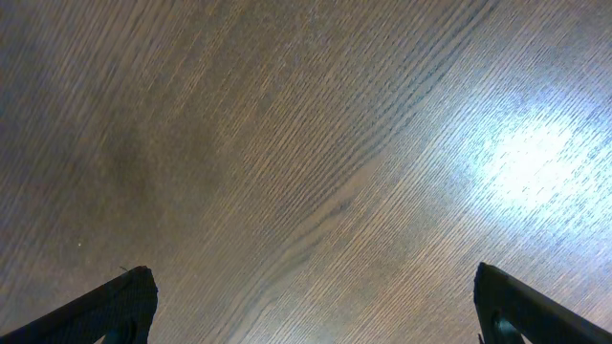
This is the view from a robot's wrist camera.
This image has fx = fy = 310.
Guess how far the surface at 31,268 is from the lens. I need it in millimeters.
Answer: About 237 mm from the camera.
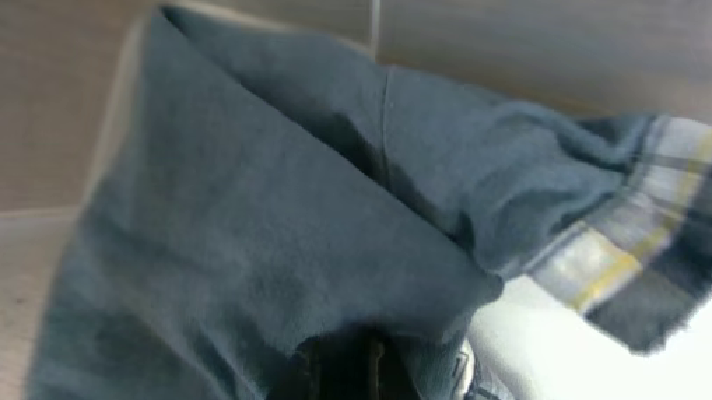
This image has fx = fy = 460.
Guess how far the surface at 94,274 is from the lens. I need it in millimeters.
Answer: About 128 mm from the camera.
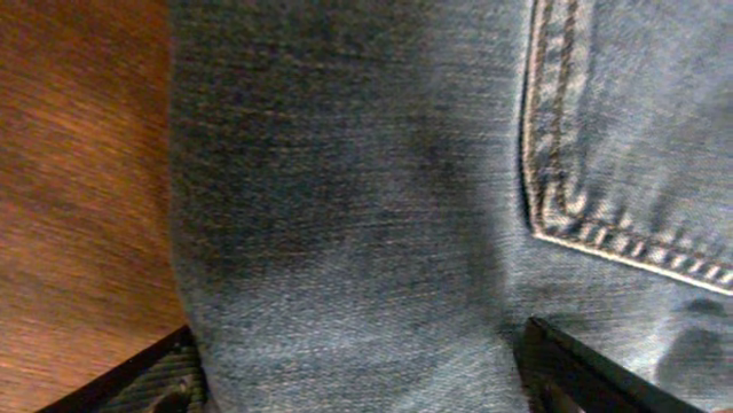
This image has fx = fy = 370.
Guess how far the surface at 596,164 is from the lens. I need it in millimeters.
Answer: About 96 mm from the camera.
